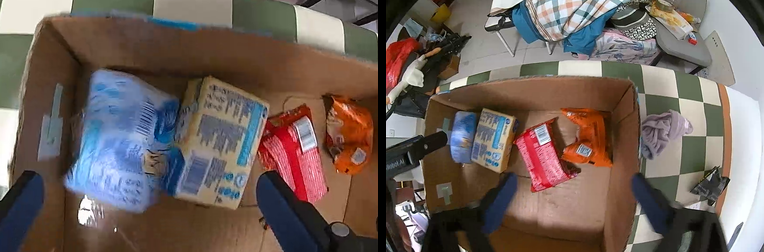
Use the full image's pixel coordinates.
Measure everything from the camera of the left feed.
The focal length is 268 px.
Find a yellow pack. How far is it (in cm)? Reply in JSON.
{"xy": [216, 144], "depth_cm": 19.4}
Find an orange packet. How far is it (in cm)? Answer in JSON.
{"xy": [347, 135], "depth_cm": 22.2}
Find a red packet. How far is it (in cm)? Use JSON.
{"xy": [293, 152], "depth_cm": 21.7}
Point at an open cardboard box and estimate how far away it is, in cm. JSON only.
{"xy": [58, 56], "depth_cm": 17.5}
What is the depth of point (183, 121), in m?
0.22
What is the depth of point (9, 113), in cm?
23.7
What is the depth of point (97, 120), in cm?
19.6
